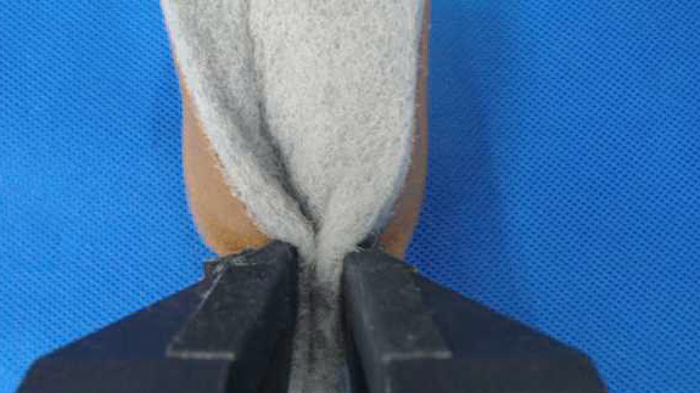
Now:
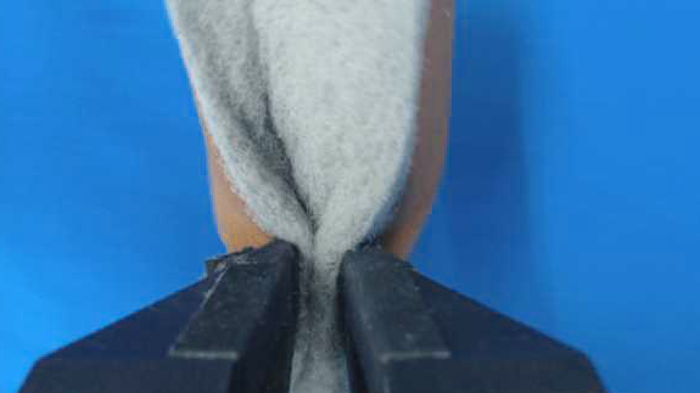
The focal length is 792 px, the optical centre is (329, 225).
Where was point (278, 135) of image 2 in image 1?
moved
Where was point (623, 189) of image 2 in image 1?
hidden
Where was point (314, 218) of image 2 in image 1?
moved
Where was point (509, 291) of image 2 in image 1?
hidden
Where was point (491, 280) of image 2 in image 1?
hidden
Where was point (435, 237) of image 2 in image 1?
hidden
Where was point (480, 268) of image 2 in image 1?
hidden
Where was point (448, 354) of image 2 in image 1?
on the gripper
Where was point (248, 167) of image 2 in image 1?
moved
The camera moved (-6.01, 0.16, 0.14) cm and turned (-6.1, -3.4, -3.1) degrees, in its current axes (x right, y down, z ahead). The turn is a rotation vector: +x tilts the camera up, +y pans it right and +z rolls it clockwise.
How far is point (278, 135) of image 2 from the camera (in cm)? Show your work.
Same point in image 1: it moved, so can't triangulate
Depth ≈ 15.9 cm
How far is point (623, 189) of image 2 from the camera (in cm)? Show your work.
Same point in image 1: hidden, so can't triangulate
Depth ≈ 18.2 cm
